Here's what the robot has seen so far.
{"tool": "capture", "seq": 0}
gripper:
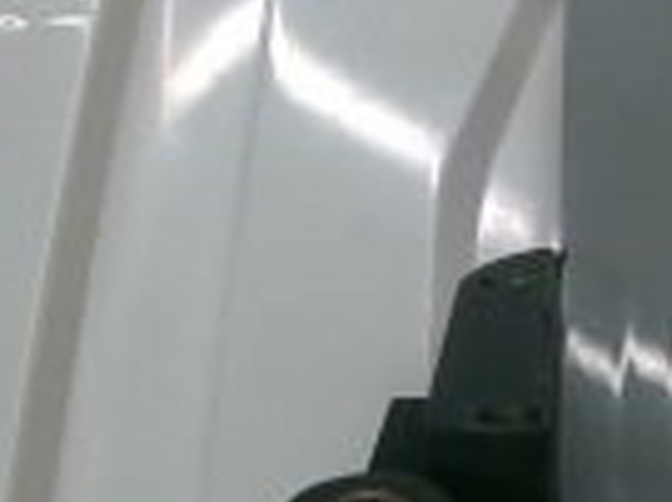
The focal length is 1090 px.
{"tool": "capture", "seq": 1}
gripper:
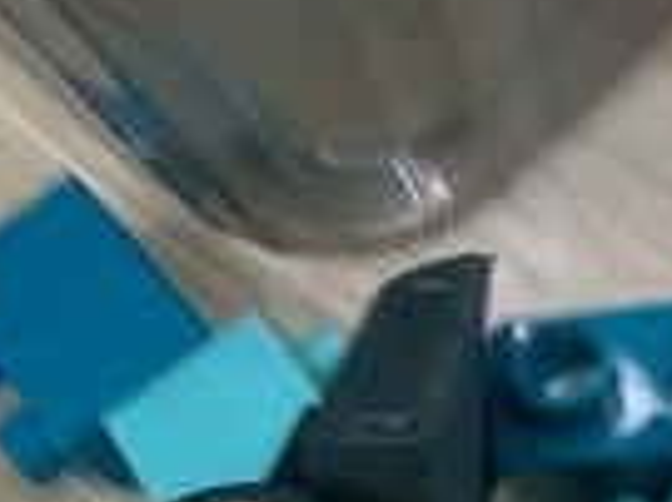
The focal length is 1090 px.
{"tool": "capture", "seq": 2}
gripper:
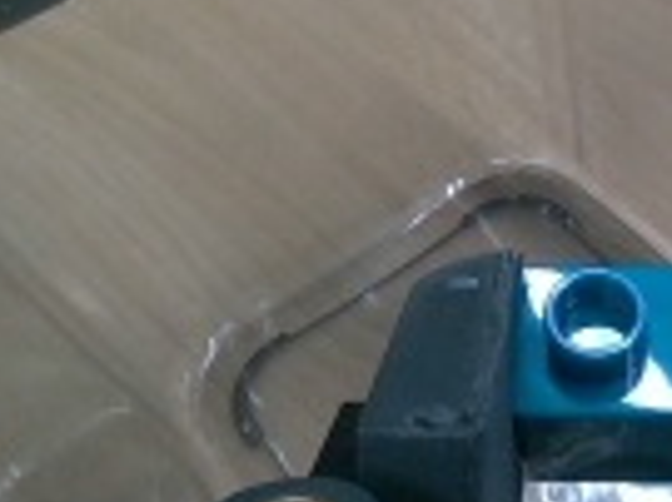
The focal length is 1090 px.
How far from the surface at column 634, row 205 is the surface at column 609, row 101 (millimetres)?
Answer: 30
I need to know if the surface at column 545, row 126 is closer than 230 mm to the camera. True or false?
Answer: false
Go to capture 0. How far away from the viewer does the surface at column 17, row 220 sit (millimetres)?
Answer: 164
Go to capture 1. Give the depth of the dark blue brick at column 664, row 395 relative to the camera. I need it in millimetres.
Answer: 84
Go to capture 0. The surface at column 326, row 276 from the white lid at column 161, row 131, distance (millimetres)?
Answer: 39
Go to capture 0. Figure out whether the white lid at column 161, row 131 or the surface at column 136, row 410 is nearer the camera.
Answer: surface at column 136, row 410
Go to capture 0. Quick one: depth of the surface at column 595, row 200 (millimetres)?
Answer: 119
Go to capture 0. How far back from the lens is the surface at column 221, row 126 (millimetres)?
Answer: 175
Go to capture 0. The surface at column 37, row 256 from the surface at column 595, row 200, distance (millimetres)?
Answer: 78
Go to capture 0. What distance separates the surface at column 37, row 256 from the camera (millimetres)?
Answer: 158
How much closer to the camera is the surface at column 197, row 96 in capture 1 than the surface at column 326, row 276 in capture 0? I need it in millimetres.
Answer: 51
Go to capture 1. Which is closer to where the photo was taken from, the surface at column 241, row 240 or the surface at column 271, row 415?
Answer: surface at column 271, row 415
